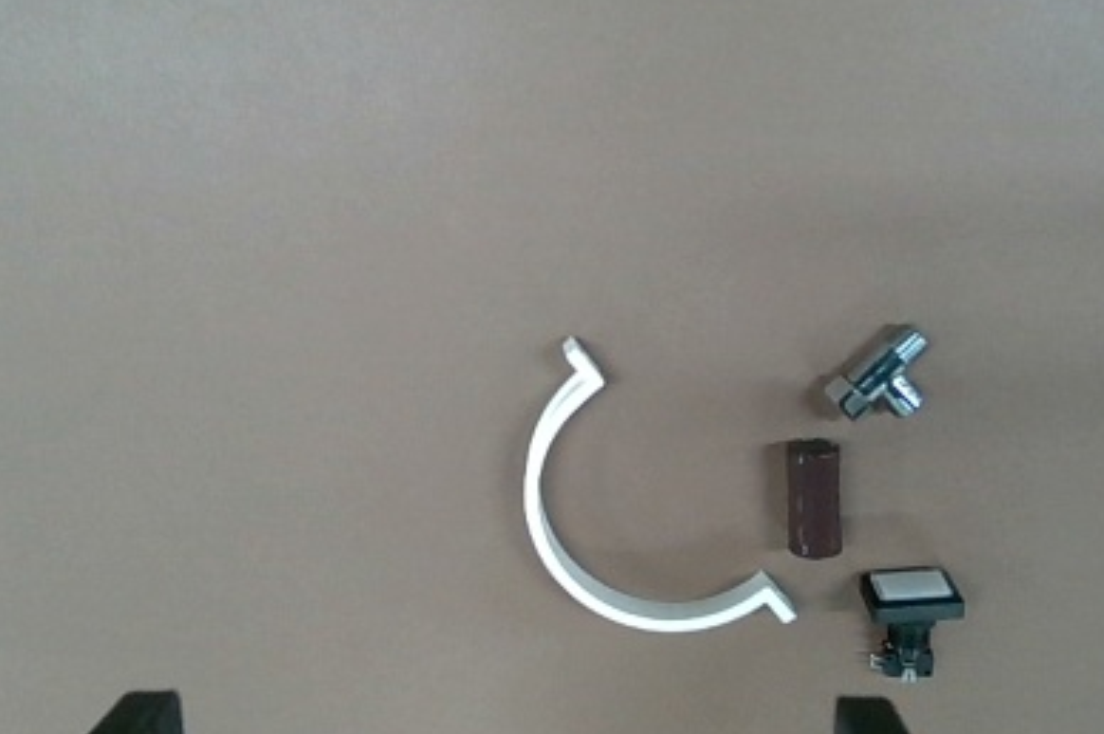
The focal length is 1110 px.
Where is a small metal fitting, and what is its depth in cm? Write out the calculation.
Position in the image: (874, 385)
Edge pixels: (852, 418), (926, 343)
Span in the image = sqrt((926 - 852)^2 + (418 - 343)^2) = 105 px
Physical span: about 5.6 cm
Depth = focal length * physical span / span in the image = 1110 * 5.6 / 105 = 59.2 cm
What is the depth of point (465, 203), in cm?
59.0
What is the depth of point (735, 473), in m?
0.622
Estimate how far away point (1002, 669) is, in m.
0.649
